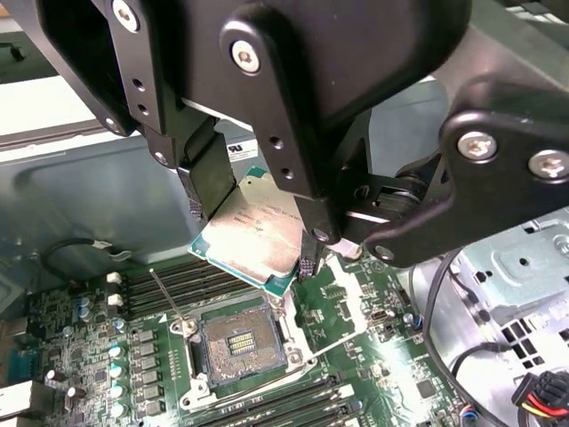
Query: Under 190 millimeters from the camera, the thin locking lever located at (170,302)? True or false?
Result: false
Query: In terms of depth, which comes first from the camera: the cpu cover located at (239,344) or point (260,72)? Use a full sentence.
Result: Between the cpu cover located at (239,344) and point (260,72), the one closer to the camera is point (260,72).
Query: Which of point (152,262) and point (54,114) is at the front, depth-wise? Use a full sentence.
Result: Between point (152,262) and point (54,114), the one closer to the camera is point (54,114).
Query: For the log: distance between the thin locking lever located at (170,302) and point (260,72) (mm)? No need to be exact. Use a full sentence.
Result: The 3D distance between the thin locking lever located at (170,302) and point (260,72) comes to 259 millimeters.
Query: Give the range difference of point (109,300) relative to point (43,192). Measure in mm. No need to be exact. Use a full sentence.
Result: From the camera, point (109,300) is more distant than point (43,192) by 53 millimeters.
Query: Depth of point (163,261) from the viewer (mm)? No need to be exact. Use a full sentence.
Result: The distance from the camera to point (163,261) is 313 millimeters.
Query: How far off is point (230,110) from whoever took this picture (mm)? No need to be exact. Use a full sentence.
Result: The depth of point (230,110) is 89 millimeters.
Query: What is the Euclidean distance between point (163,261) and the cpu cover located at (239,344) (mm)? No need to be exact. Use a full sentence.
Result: In the real scene, point (163,261) and the cpu cover located at (239,344) are separated by 104 millimeters, point to point.
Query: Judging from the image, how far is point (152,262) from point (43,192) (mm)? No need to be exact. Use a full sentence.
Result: The Euclidean distance from point (152,262) to point (43,192) measures 113 millimeters.
